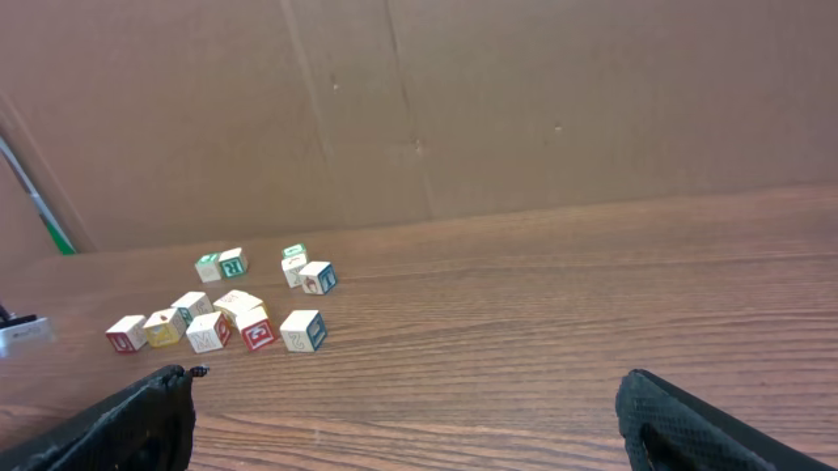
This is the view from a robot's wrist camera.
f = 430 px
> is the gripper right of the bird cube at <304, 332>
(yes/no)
yes
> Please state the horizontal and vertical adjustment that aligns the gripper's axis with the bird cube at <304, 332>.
left 11.0cm, down 18.9cm
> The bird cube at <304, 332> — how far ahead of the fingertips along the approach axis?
26.4cm
